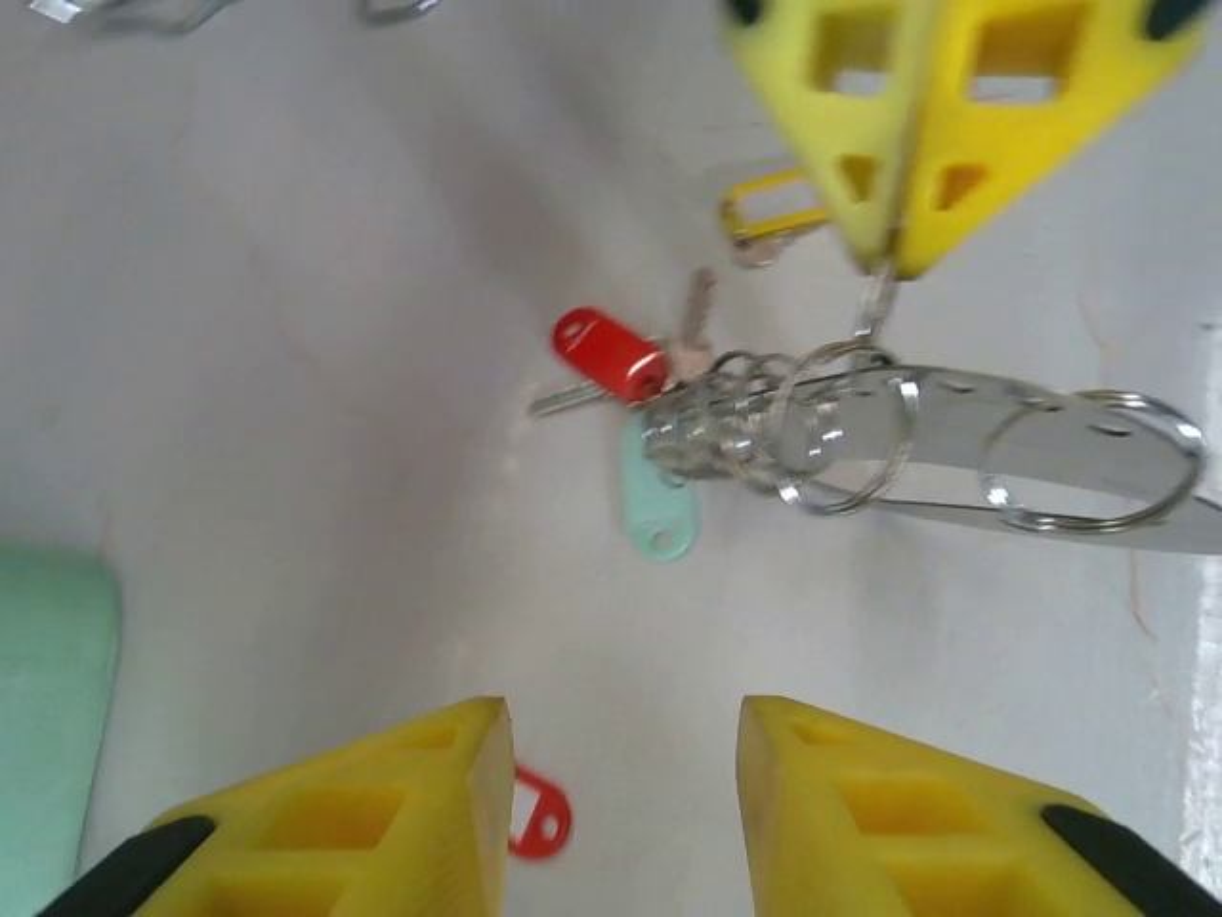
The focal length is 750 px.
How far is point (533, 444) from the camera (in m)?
0.256
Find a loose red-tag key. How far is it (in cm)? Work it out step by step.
Position in the image: (539, 812)
Edge pixels: (539, 859), (545, 777)
Apparent size = sqrt((545 - 539)^2 + (859 - 777)^2) = 82 px
True size ≈ 2.2 cm
Distance from the camera = focal length * true size / apparent size = 750 * 2.2 / 82 = 20.1 cm
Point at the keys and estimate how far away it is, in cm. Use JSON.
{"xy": [608, 352], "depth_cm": 24.3}
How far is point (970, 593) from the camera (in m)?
0.205
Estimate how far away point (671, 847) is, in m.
0.207
